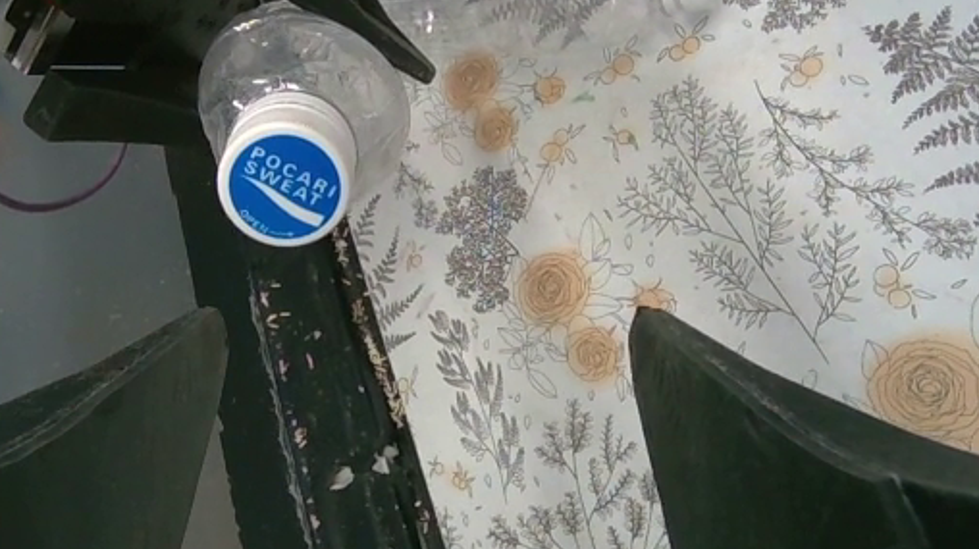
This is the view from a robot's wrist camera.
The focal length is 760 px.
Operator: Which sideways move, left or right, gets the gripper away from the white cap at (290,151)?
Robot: Right.
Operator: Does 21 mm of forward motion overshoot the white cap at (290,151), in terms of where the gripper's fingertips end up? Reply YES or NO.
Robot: NO.
